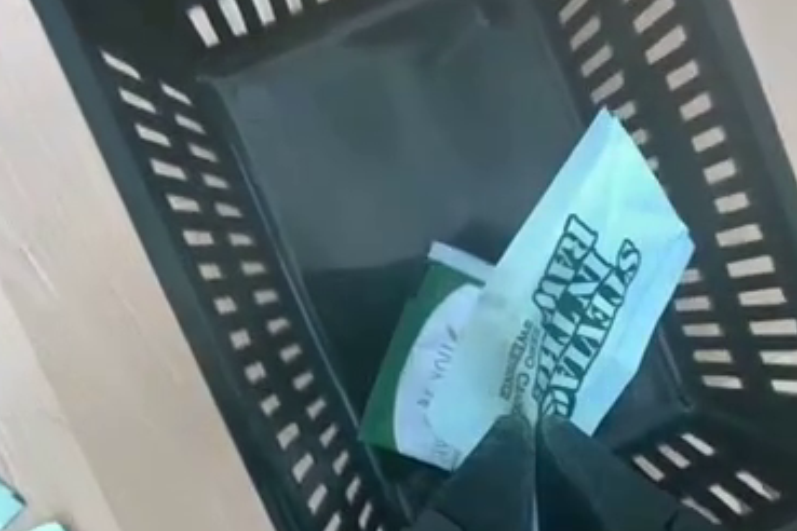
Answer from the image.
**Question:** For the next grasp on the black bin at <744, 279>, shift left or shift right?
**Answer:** That's right.

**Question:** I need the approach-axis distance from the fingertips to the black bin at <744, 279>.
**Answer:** That'd be 50 millimeters.

